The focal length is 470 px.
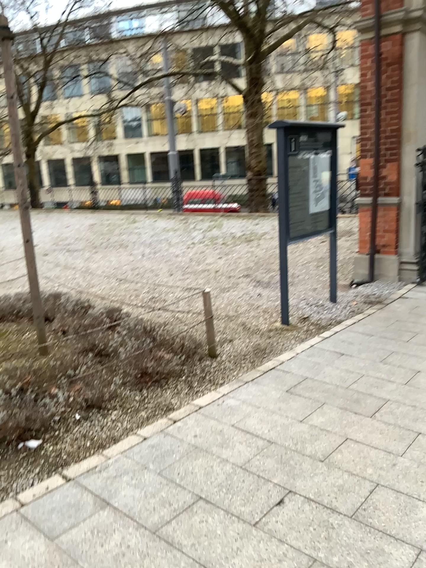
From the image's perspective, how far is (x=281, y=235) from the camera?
4.65 meters

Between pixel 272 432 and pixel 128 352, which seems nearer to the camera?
pixel 272 432

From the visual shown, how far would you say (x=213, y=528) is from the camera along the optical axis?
1.95m

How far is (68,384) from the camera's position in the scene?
10.5 ft

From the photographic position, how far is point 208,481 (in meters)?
2.29

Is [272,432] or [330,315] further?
[330,315]

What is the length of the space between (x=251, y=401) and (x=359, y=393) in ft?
2.42

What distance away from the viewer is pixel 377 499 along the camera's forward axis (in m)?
2.13

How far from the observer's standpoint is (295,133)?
4.71m

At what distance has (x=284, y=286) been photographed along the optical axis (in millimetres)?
4656

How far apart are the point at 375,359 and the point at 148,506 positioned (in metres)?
2.28

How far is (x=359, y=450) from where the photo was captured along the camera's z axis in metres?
2.51

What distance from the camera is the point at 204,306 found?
4070 mm

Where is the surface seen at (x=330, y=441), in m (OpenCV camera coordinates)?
(0.65, 0.90, 2.60)

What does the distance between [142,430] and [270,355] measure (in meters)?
1.50

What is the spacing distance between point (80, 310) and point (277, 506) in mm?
2888

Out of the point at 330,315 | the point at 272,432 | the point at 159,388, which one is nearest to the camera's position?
the point at 272,432

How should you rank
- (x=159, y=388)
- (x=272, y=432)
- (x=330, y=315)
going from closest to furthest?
(x=272, y=432) < (x=159, y=388) < (x=330, y=315)

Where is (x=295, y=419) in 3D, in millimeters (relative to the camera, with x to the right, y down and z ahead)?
(502, 856, 2852)

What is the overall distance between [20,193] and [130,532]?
8.63 ft

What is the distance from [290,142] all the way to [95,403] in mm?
3127

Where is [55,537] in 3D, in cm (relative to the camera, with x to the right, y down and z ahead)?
(-65, 107, 196)

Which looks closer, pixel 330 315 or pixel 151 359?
pixel 151 359
